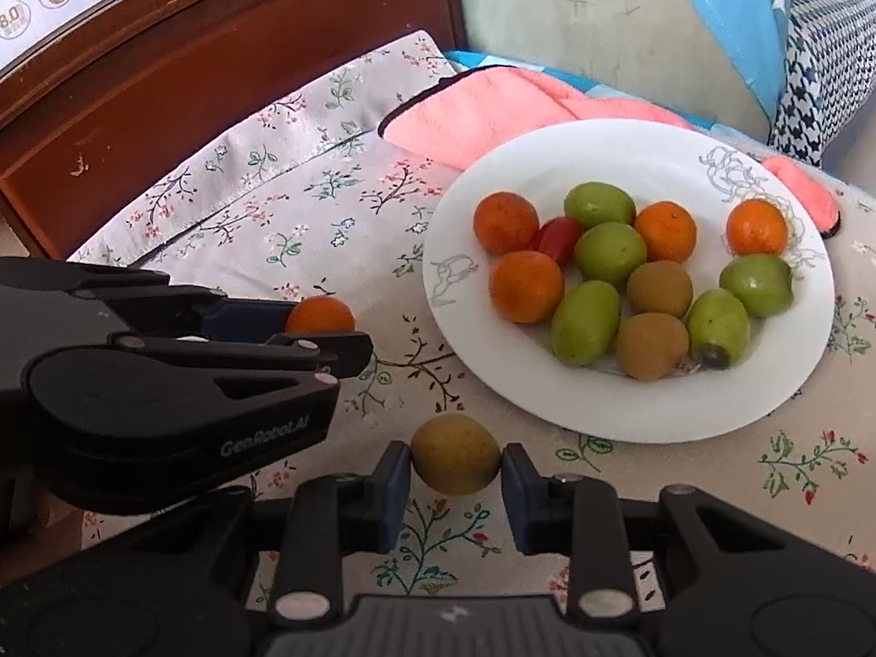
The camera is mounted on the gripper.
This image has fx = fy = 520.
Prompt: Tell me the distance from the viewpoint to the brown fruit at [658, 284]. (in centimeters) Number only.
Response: 19.8

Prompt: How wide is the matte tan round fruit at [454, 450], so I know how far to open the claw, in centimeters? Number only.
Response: 2.4

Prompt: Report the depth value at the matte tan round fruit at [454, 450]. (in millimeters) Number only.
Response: 135

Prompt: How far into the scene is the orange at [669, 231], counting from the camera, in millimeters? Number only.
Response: 214

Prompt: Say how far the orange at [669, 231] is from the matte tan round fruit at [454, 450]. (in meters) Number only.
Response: 0.146

